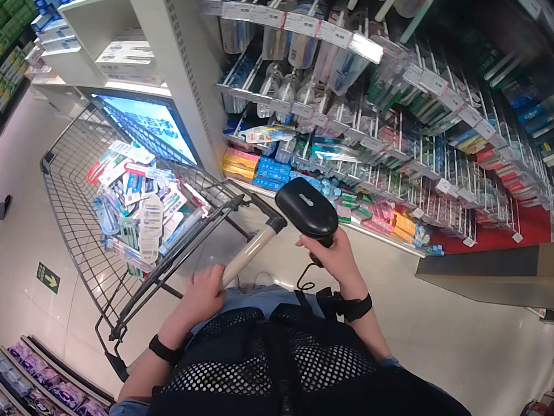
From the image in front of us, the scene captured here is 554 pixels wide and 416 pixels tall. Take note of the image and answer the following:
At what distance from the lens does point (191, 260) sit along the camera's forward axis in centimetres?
136.8

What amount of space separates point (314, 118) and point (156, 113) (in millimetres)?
606

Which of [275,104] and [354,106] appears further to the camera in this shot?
[354,106]

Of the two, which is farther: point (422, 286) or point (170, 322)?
point (422, 286)

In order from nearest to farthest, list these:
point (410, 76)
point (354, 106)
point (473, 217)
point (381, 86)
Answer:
point (410, 76)
point (381, 86)
point (354, 106)
point (473, 217)

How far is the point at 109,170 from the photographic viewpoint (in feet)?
2.823

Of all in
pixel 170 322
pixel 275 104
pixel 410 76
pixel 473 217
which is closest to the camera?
pixel 170 322

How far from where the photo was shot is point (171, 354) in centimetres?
31.3

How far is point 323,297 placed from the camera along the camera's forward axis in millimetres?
401

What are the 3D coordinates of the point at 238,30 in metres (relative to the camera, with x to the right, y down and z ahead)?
(-0.090, -0.498, 0.544)

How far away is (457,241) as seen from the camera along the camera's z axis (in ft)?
3.556

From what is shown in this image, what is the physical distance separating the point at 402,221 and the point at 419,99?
0.872 meters

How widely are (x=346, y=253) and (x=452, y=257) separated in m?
1.572

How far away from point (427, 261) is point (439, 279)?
19.0 centimetres

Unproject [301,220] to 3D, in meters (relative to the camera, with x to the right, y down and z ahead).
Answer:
(0.036, 0.018, 0.357)

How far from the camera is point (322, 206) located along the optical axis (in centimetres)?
35.2

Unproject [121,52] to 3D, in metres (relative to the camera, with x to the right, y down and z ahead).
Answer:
(-0.437, -0.477, 0.503)

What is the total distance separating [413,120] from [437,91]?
426 millimetres

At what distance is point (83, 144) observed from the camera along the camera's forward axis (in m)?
0.757

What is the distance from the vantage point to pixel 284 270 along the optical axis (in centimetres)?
142.7

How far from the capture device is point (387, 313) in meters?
1.476

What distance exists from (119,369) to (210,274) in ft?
1.075

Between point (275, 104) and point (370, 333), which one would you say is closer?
point (370, 333)
